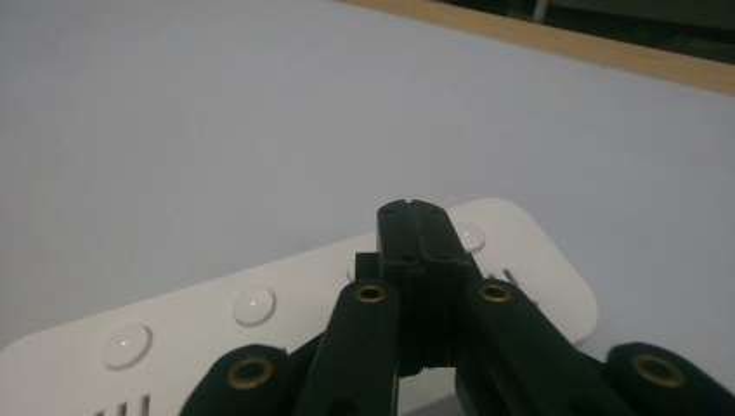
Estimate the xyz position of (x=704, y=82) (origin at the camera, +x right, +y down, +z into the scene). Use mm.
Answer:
(287, -107, 319)

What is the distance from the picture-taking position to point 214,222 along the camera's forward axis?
205mm

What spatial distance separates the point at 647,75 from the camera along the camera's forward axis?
0.328 meters

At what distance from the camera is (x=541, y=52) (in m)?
0.326

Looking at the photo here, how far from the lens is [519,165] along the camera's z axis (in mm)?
231

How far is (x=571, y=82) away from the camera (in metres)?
0.292

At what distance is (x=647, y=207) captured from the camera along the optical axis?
207 mm

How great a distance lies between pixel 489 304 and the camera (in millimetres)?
67

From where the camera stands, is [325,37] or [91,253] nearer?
[91,253]

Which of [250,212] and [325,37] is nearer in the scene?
[250,212]

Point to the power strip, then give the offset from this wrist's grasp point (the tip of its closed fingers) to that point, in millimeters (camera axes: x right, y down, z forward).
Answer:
(260, 319), offset (-46, 33, 21)

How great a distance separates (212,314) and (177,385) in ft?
0.083

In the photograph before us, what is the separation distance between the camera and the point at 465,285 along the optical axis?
7.5 centimetres

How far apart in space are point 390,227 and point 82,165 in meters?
0.242

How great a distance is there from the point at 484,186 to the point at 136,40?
1.155 feet

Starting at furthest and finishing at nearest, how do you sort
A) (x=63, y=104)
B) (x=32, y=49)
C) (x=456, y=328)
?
(x=32, y=49)
(x=63, y=104)
(x=456, y=328)

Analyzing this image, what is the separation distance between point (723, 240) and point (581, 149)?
0.085 meters

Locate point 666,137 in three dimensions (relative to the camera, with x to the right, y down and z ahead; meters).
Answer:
(0.197, -0.046, 0.246)
